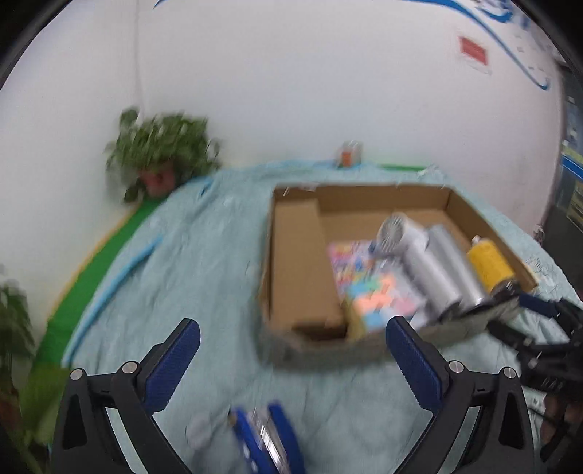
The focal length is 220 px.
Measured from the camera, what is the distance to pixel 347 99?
29.26 inches

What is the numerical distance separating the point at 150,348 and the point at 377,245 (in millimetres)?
383

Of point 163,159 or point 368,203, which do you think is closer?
point 368,203

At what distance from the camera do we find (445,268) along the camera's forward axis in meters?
0.243

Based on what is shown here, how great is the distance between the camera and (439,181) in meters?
0.703

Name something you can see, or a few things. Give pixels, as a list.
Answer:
- blue stapler (266, 441)
- green strip (91, 270)

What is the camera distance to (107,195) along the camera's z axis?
0.607m

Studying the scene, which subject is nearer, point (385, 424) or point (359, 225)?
point (385, 424)

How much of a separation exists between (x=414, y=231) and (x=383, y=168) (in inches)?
26.05

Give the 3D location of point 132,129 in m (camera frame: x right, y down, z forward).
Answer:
(-0.594, -0.457, 0.582)

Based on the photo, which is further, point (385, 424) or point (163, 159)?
point (163, 159)

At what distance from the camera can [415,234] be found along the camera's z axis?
0.286 meters

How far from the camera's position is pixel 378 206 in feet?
1.613

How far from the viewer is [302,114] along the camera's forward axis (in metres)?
0.783

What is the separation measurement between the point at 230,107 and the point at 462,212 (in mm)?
886

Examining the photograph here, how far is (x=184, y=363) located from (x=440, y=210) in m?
0.613

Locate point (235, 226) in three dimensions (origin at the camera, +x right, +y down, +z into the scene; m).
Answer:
(-0.134, -0.062, 0.521)

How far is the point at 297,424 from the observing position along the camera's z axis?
0.622 feet
